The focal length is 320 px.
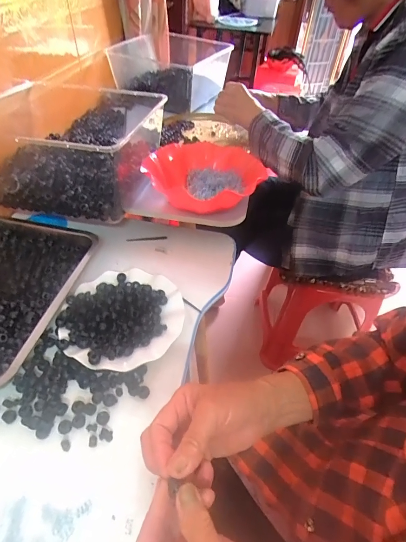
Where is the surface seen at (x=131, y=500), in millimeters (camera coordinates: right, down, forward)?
(-78, 250, 350)

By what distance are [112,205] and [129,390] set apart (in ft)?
1.004

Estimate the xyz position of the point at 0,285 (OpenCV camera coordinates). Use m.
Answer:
(-0.330, 0.024, 0.524)

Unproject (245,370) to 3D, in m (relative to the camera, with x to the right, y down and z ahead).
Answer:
(0.164, 0.383, 1.236)

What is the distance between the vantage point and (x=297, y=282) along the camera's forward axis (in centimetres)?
92.0

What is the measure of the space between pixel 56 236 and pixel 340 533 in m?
0.593

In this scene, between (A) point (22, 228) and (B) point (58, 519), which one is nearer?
(B) point (58, 519)

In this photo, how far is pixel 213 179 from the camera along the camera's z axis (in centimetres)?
64.1

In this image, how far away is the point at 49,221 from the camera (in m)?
0.671

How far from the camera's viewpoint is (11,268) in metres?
0.540

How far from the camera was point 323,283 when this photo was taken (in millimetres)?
883

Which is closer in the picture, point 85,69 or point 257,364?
point 85,69

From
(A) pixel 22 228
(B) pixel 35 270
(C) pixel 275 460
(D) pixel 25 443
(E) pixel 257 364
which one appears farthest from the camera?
(E) pixel 257 364

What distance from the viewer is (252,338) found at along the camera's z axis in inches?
48.54

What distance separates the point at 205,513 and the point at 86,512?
0.163 metres

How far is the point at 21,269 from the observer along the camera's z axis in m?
0.536

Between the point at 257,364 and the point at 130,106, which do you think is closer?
the point at 130,106

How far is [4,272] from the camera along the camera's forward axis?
53.7cm

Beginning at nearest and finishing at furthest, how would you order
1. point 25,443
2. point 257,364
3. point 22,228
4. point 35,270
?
point 25,443, point 35,270, point 22,228, point 257,364

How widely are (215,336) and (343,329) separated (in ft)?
1.850

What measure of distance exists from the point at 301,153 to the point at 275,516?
0.577 m

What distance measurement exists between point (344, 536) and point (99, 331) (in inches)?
14.60

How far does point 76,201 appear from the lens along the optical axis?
1.800ft
